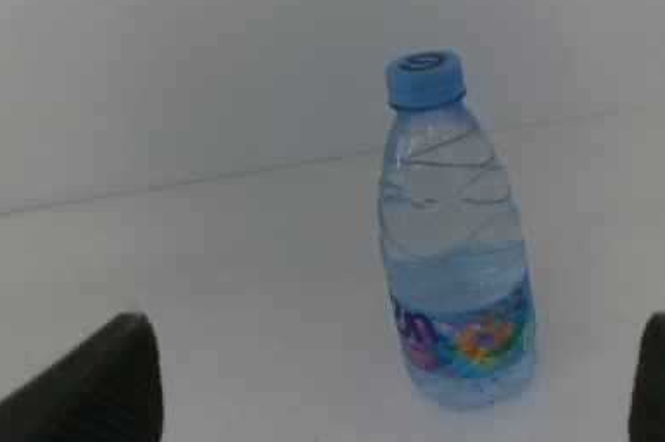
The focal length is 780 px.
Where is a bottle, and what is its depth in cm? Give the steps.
Position in the image: (449, 225)
Edges: (381, 244), (517, 217)
Size in pixels = √((517 - 381)² + (244 - 217)²) = 139 px
Physical size ≈ 6.1 cm
Depth = focal length · physical size / size in pixels = 780 · 6.1 / 139 = 34.2 cm
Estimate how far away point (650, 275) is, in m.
0.437
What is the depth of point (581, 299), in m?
0.428
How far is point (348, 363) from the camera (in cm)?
41.6
